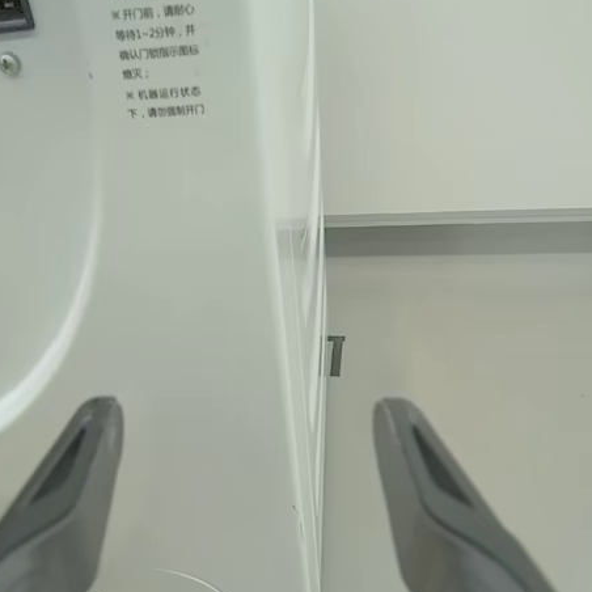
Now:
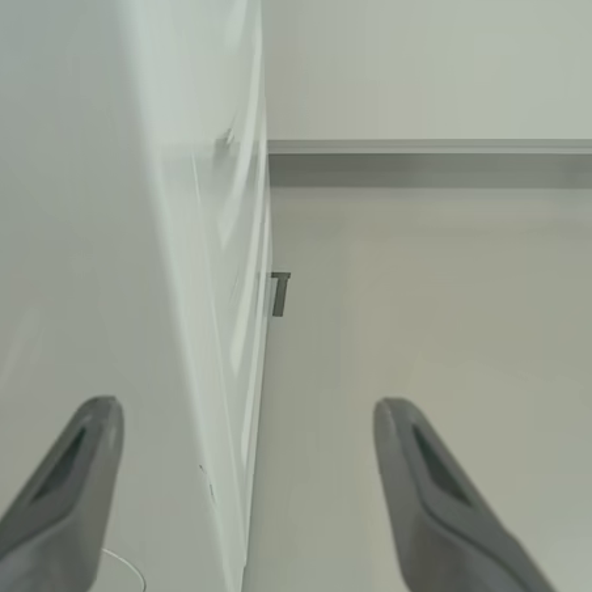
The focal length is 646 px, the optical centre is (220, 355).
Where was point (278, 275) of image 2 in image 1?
[333, 338]
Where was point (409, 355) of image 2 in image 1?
[460, 411]
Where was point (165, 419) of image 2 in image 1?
[268, 467]
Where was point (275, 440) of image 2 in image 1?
[340, 490]
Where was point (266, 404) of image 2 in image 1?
[329, 457]
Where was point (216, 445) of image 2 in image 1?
[305, 491]
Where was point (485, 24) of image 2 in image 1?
[518, 108]
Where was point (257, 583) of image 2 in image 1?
out of view
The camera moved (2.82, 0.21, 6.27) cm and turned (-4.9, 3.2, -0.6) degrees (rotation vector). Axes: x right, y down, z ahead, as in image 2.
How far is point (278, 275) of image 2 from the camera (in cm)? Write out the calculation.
Match in image 1: (333, 338)
Lens distortion: small
With the camera's turn undone = (333, 338) rotated by (4.9, -3.2, 0.6) degrees = (297, 284)
Shift in x = 297 - 278 = 19 px
Pixels from centre = 297 - 220 = 77 px
Depth = (focal length * move right - pixels from centre * move ahead) / shift = (646 * 2.82 - 77 * 6.27) / 19 = (1821.72 - 482.79) / 19 = 1338.93 / 19 = 70.5 cm
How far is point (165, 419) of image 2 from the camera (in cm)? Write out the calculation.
Match in image 1: (268, 467)
Lens distortion: small
With the camera's turn undone = (268, 467) rotated by (4.9, -3.2, 0.6) degrees = (231, 411)
Shift in x = 231 - 165 = 66 px
Pixels from centre = 231 - 220 = 11 px
Depth = (focal length * move right - pixels from centre * move ahead) / shift = (646 * 2.82 - 11 * 6.27) / 66 = (1821.72 - 68.97) / 66 = 1752.75 / 66 = 26.6 cm
